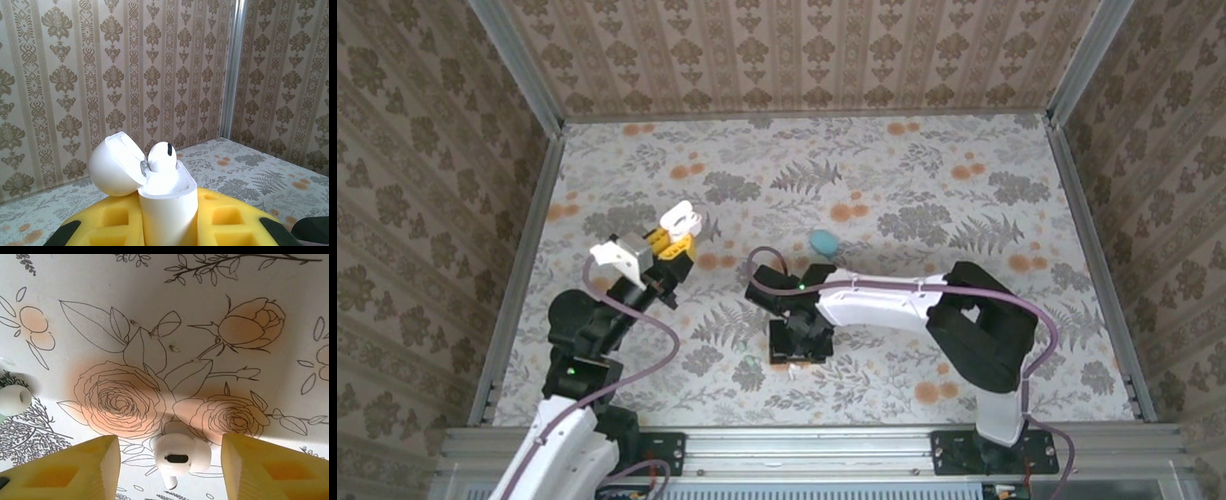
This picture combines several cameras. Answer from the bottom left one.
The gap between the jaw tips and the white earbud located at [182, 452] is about 0.5 cm.
